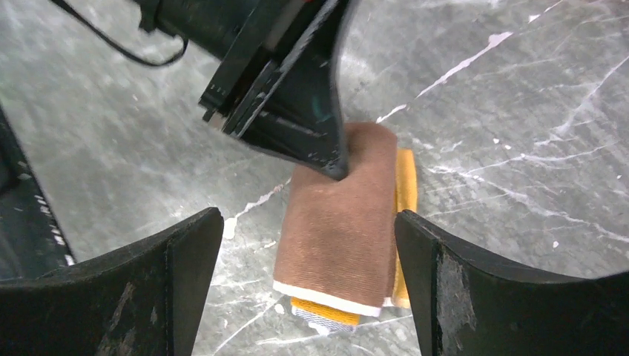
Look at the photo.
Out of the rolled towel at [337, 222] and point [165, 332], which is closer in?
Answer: That would be point [165, 332].
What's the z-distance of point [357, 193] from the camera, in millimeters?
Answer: Close to 214 millimeters.
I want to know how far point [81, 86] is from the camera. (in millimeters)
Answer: Its depth is about 307 millimeters.
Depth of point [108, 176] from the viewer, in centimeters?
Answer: About 29.1 centimeters from the camera.
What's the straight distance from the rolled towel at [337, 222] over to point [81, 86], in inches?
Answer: roughly 11.3 inches
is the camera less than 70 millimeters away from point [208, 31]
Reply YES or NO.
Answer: NO
